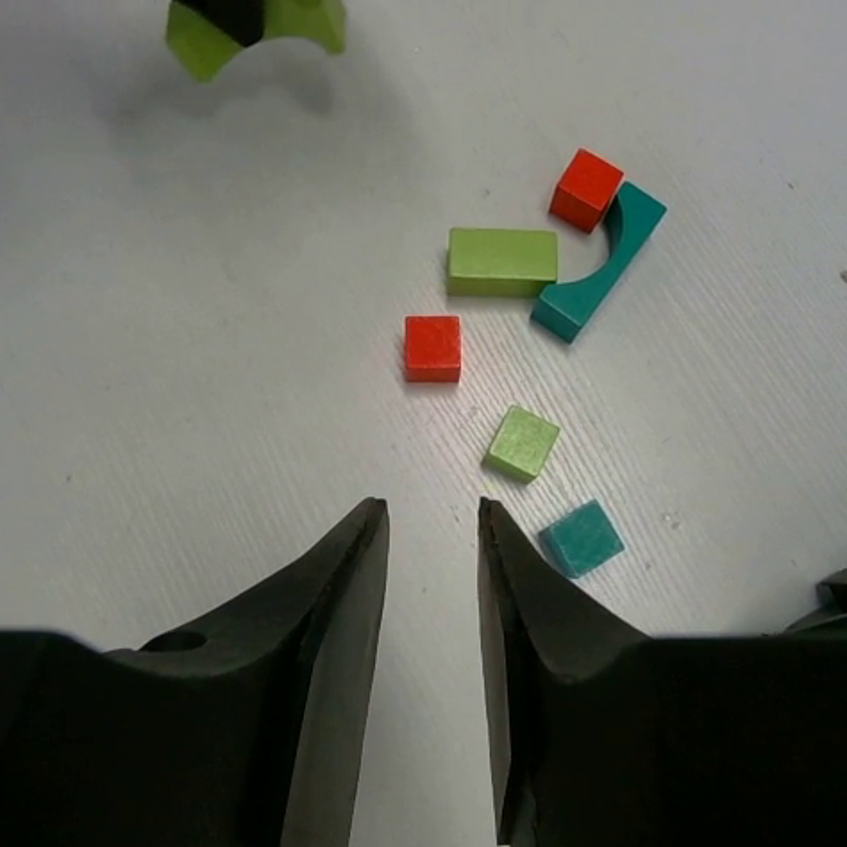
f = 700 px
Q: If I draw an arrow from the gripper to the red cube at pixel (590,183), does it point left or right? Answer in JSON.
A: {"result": "right"}
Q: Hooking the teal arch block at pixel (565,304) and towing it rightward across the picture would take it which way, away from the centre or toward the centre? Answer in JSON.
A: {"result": "away from the centre"}
